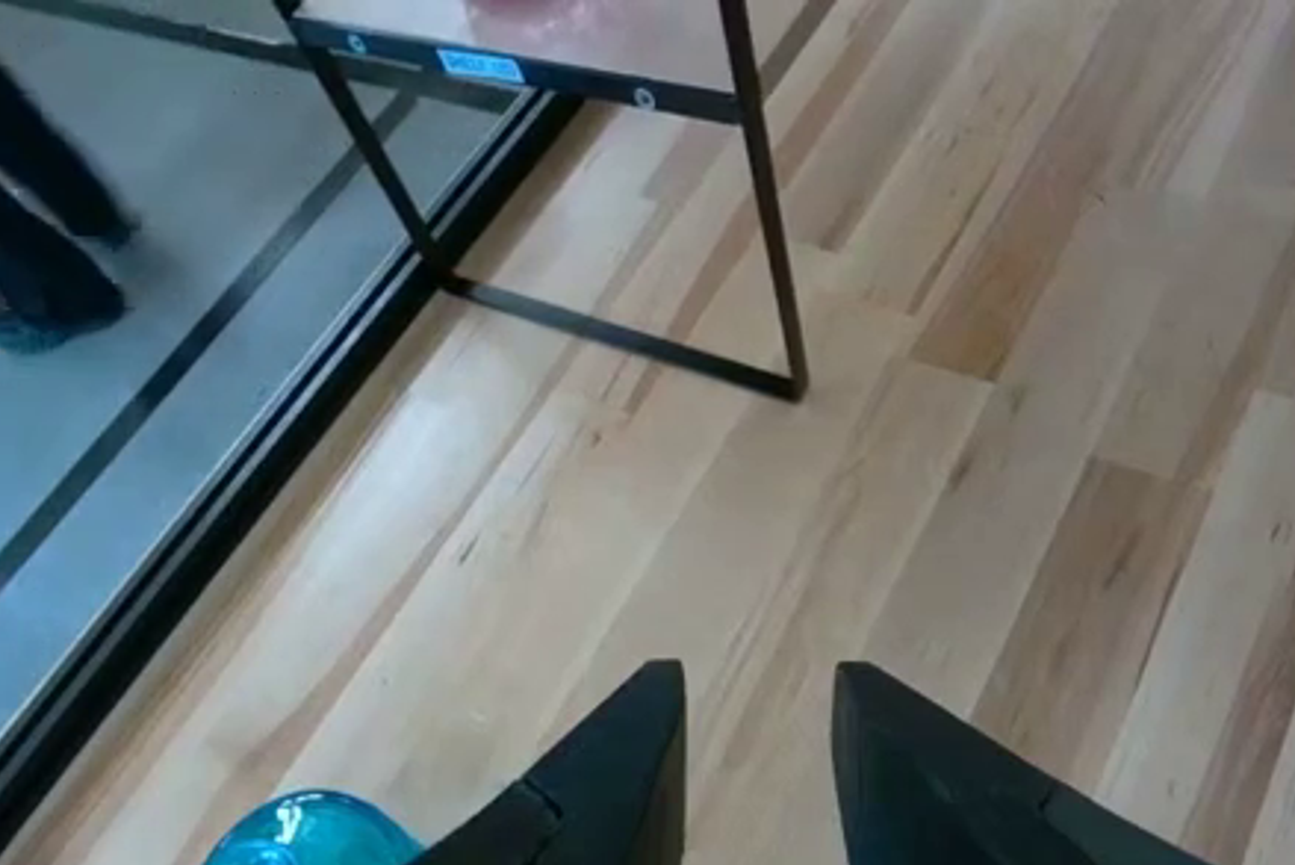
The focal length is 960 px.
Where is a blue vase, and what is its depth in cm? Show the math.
Location: (314, 842)
Opposite edges: (222, 841), (411, 841)
Size in pixels = 411 − 222 = 189 px
Physical size ≈ 5.2 cm
Distance = focal length × physical size ÷ size in pixels = 960 × 5.2 ÷ 189 = 26.4 cm
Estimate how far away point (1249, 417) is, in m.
0.35
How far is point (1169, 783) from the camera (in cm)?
29.8
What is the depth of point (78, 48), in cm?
256.1
